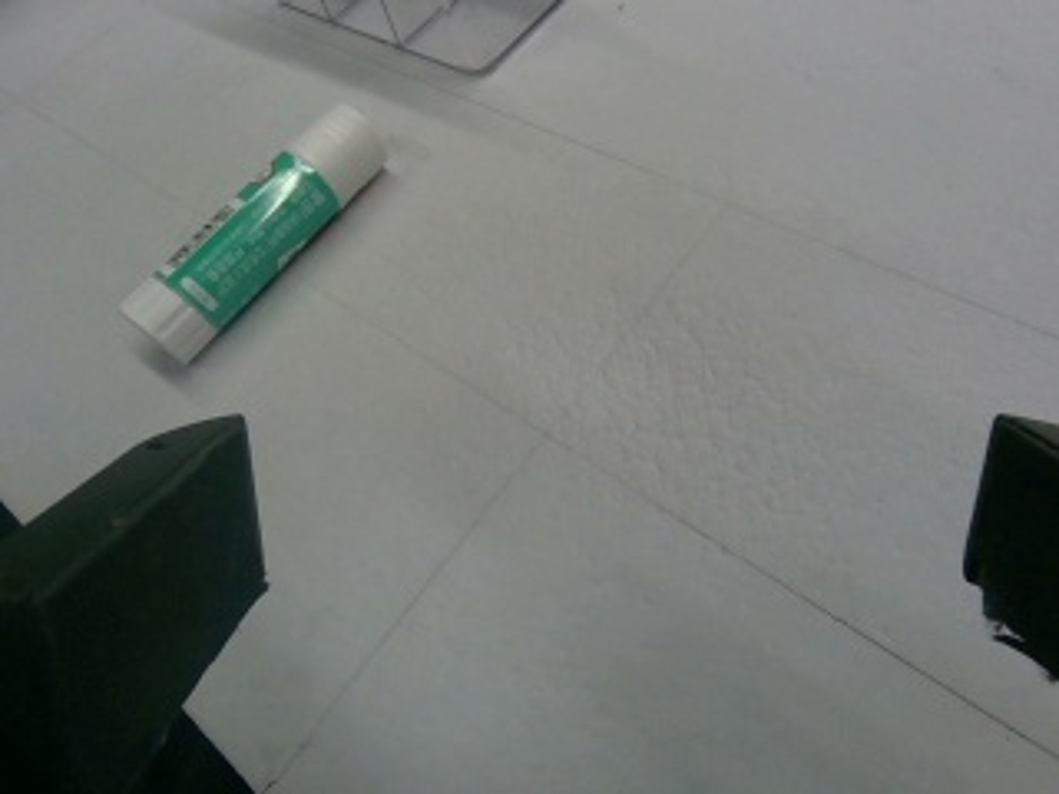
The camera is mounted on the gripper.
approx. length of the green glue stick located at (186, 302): 0.094 metres
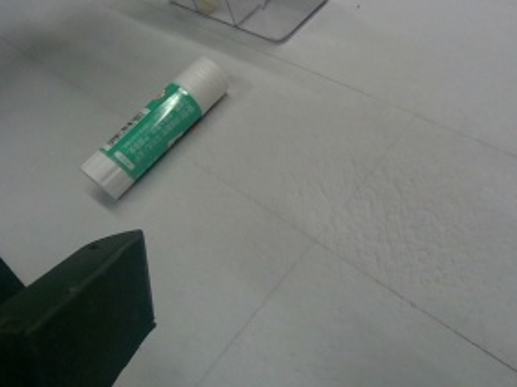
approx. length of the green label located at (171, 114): 0.055 metres
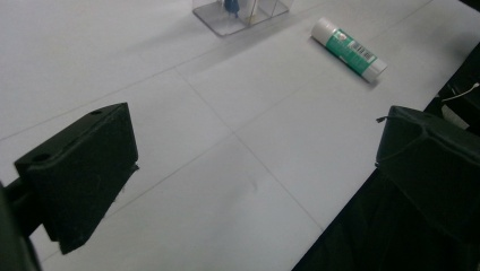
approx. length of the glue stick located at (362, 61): 0.095 metres
